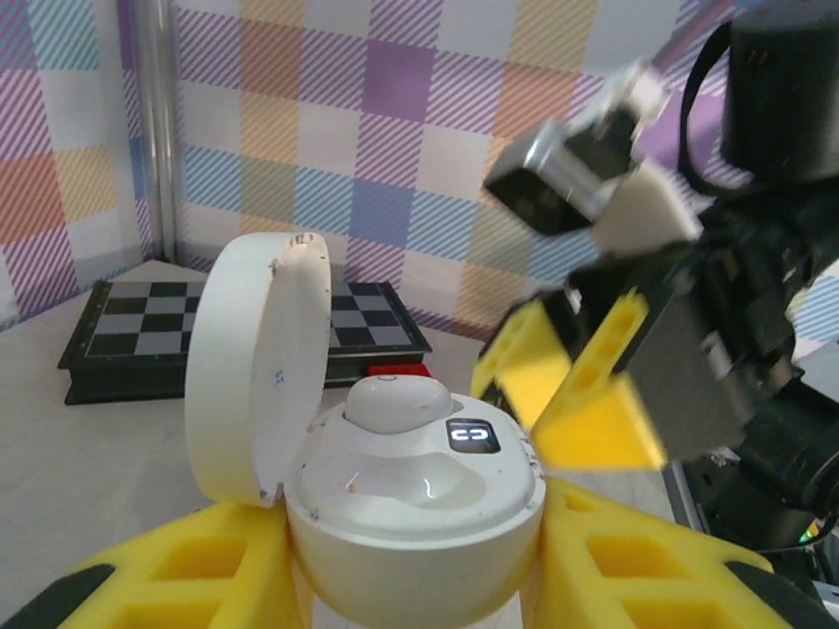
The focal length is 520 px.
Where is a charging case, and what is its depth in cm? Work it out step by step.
Pixel: (413, 498)
Opposite edges: (199, 304), (507, 599)
Span in the image = √((507 - 199)² + (599 - 304)²) = 426 px
True span ≈ 5.5 cm
Depth = focal length · true span / span in the image = 520 · 5.5 / 426 = 6.7 cm
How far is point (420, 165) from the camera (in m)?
0.696
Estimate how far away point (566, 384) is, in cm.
17.6
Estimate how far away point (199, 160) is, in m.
0.762
